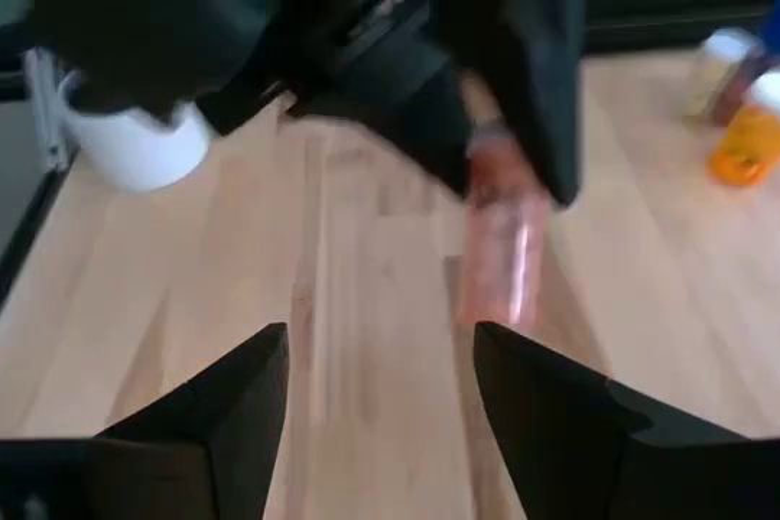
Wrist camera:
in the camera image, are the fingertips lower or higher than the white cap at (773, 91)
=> The fingertips are lower in the camera image.
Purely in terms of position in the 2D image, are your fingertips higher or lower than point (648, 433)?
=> In the 2D image, the fingertips appear higher than point (648, 433).
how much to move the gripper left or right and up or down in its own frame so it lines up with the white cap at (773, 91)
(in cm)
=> Aligning the claw with the white cap at (773, 91) in the gripper's frame takes 26 cm right and 5 cm up.
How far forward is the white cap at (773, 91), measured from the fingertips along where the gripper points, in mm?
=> About 213 mm along the axis.
